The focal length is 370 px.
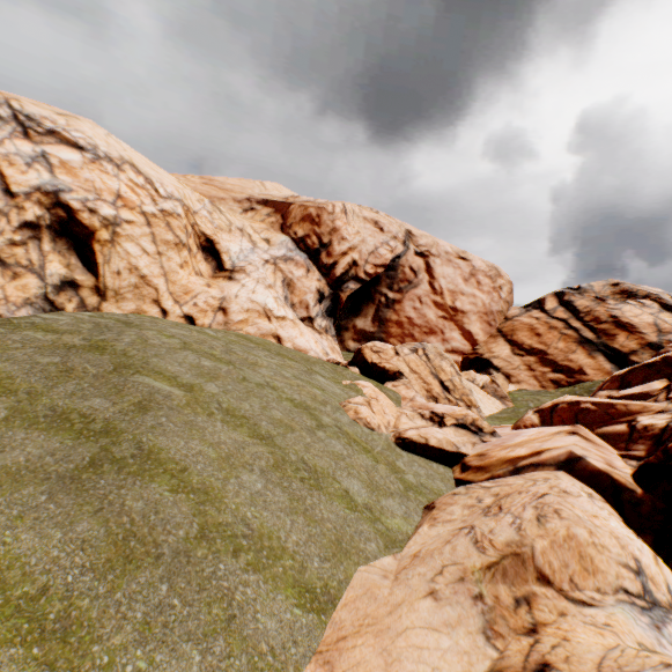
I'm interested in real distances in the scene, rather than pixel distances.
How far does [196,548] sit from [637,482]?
489 inches

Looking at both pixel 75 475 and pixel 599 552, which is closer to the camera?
pixel 599 552

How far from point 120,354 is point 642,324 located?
40.7 m

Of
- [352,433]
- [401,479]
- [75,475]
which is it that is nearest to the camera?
[75,475]

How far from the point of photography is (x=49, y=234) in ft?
57.6

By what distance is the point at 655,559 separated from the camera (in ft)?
23.6

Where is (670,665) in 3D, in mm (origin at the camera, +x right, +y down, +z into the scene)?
(3573, 3516, 3883)

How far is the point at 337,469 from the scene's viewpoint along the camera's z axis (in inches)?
442

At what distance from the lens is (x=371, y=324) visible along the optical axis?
3677cm

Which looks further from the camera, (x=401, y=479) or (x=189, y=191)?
(x=189, y=191)

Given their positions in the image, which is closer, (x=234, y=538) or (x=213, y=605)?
(x=213, y=605)

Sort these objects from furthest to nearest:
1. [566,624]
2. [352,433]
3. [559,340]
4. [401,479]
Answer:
[559,340]
[352,433]
[401,479]
[566,624]

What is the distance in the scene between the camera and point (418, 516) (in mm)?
10750

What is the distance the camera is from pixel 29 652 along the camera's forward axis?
17.1 feet

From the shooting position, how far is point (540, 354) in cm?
3480

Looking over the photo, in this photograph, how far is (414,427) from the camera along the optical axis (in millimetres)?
16120

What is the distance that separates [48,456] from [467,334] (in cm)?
3603

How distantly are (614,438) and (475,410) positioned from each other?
9.24 meters

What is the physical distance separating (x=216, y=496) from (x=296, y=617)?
2952 mm

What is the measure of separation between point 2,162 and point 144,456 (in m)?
16.5

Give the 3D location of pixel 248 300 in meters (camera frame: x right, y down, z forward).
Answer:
(-6.22, -2.58, 26.55)

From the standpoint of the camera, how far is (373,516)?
9.93 m

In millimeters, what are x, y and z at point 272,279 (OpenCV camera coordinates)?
(-5159, -4660, 30404)
